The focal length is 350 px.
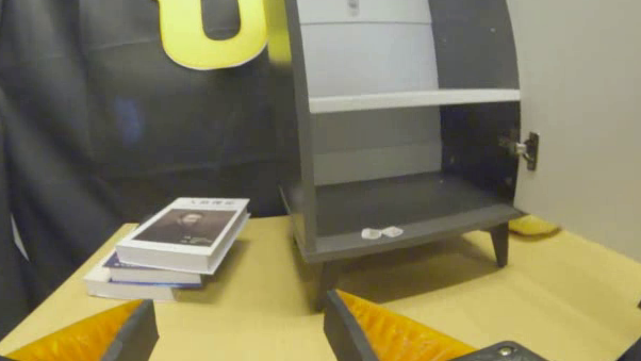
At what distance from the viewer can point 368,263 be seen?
2.138 feet

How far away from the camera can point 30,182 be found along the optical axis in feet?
2.31

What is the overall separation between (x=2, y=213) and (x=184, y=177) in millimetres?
546

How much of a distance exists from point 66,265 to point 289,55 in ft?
3.20

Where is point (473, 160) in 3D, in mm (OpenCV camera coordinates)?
(313, -36, 641)

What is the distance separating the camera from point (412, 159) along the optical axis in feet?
2.46

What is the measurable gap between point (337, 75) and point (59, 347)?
0.69 metres

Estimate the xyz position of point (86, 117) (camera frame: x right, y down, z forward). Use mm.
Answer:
(-622, -182, 740)

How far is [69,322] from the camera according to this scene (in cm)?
40.1

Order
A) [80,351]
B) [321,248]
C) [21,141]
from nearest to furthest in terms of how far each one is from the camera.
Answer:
1. [80,351]
2. [321,248]
3. [21,141]

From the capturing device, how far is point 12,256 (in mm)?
618

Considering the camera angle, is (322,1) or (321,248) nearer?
(321,248)

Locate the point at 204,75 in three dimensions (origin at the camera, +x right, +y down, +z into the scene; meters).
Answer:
(-0.290, -0.306, 0.792)

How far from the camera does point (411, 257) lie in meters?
0.66

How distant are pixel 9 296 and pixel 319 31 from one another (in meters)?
1.10

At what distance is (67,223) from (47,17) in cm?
70.6

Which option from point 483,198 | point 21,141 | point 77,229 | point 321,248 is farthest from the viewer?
point 77,229

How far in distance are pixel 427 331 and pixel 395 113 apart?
0.64 m

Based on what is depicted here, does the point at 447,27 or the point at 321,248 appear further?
the point at 447,27

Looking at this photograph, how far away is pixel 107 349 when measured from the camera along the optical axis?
0.296 feet

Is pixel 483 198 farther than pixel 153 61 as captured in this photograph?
No

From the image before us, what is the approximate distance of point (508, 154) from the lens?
526mm

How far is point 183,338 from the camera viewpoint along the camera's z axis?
42.9 centimetres
